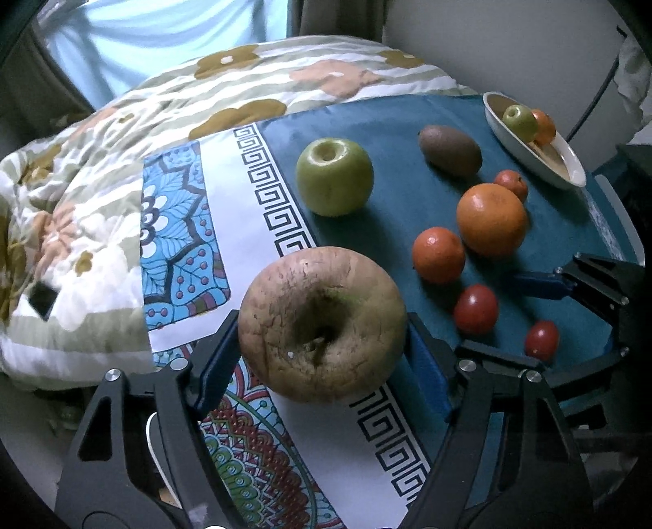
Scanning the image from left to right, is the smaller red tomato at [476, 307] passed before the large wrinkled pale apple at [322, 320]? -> no
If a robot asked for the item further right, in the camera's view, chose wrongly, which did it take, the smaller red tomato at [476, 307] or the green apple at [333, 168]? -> the green apple
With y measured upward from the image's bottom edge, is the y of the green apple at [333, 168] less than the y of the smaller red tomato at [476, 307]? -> no
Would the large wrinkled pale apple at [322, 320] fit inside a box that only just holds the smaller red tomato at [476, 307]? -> no
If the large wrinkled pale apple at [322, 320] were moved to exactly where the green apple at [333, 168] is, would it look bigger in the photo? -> no
